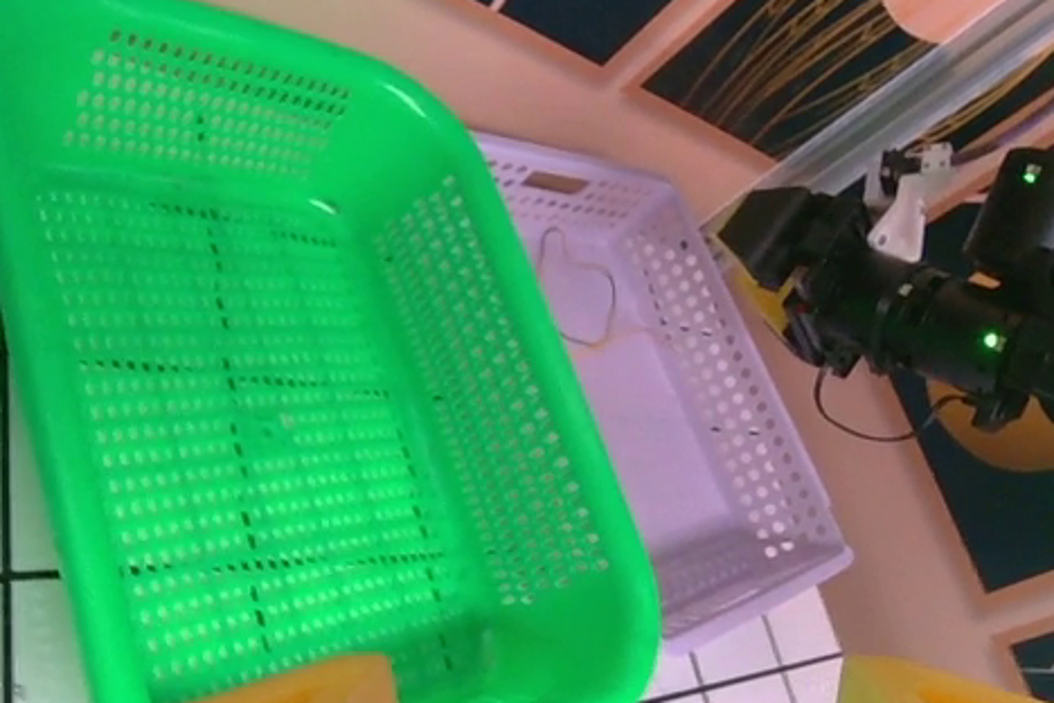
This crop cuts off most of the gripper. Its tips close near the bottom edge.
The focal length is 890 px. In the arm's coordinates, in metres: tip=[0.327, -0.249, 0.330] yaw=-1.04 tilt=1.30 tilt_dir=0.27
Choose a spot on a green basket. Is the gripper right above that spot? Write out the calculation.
Green basket: at (316, 435)
Going straight down, the gripper lands: below the image
Gap right in the image: about 0.080 m
Gap up in the image: about 0.250 m
Image right, in the arm's axes = (cos(yaw), sin(yaw)) = (cos(-1.04), sin(-1.04)) = (0.506, -0.862)
Image up, in the arm's axes = (-sin(yaw), cos(yaw)) = (0.862, 0.506)
Move = gap right * image right + gap up * image up = 0.080 * (0.506, -0.862) + 0.250 * (0.862, 0.506) = (0.256, 0.058) m
New position = tip + move = (0.327, -0.249) + (0.256, 0.058) = (0.583, -0.191) m
Length of the move = sqrt(0.256^2 + 0.058^2) = 0.262 m
Lined up (within 0.02 m)? 0.262 >= 0.02, so no
